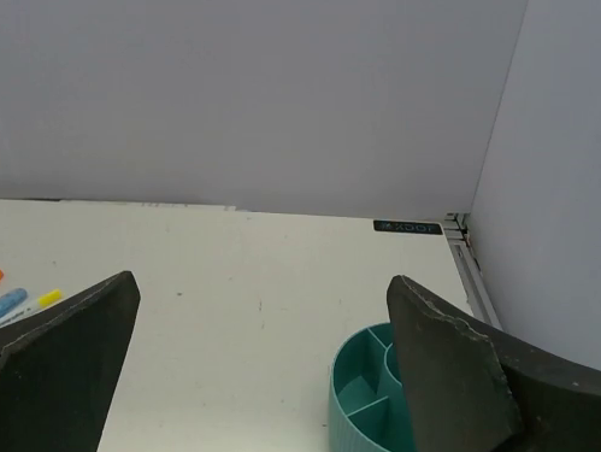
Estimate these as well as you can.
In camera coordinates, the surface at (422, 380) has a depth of 11.8 cm.
